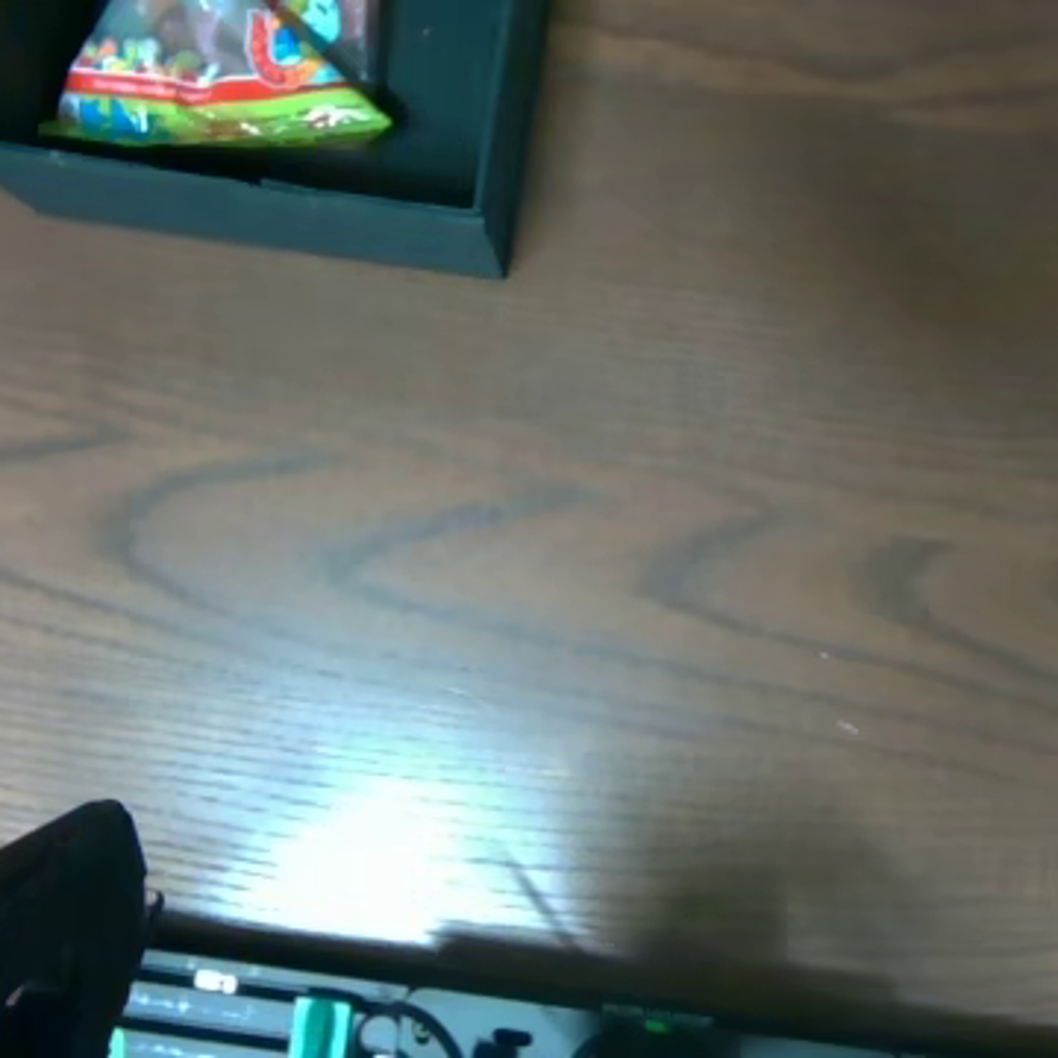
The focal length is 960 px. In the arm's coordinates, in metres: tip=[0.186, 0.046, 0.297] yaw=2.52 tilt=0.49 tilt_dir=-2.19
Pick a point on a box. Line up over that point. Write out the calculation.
Box: pixel (224, 195)
Spot straight below the gripper: (592, 651)
Gap right in the image ≈ -0.135 m
Gap up in the image ≈ 0.169 m
Image right, in the arm's axes = (cos(yaw), sin(yaw)) = (cos(2.52), sin(2.52)) = (-0.813, 0.582)
Image up, in the arm's axes = (-sin(yaw), cos(yaw)) = (-0.582, -0.813)
Move = gap right · image right + gap up · image up = -0.135 · (-0.813, 0.582) + 0.169 · (-0.582, -0.813) = (0.011, -0.216) m
Goal = tip + move = (0.186, 0.046) + (0.011, -0.216) = (0.197, -0.170) m
Distance to move = √(0.011² + (-0.216)²) = 0.216 m
Lined up before moving (within 0.02 m)? 0.216 ≥ 0.02, so no
